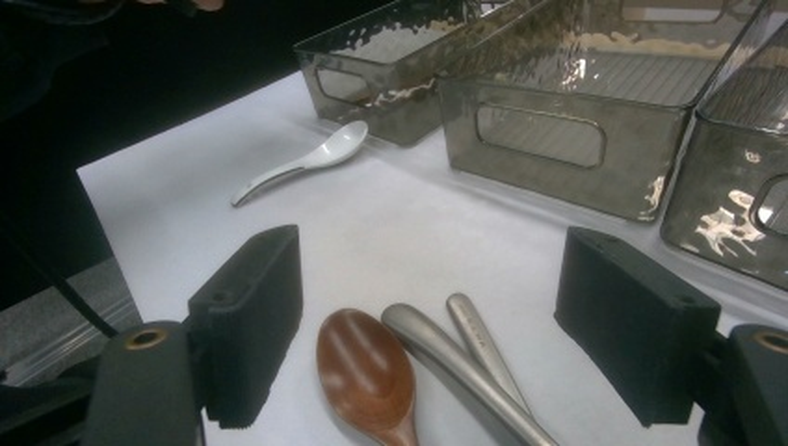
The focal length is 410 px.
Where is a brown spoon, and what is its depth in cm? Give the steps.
Position in the image: (365, 370)
Edges: (320, 380), (412, 375)
Size in pixels = √((412 − 320)² + (380 − 375)²) = 92 px
Physical size ≈ 4.3 cm
Depth = focal length × physical size ÷ size in pixels = 410 × 4.3 ÷ 92 = 19.2 cm
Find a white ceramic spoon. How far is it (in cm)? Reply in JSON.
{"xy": [341, 145], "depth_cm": 36.2}
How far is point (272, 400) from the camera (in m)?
0.201
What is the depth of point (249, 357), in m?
0.070
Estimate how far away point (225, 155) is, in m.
0.420
